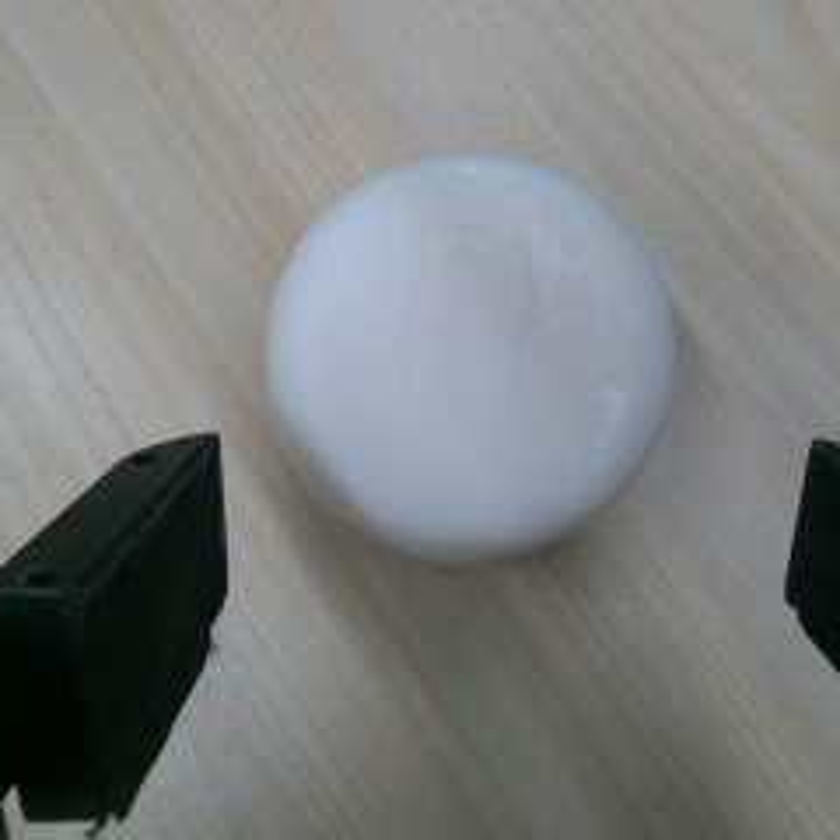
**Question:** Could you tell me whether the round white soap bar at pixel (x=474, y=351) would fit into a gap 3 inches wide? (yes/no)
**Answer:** Yes

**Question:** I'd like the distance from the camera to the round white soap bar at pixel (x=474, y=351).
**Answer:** About 4.5 inches.

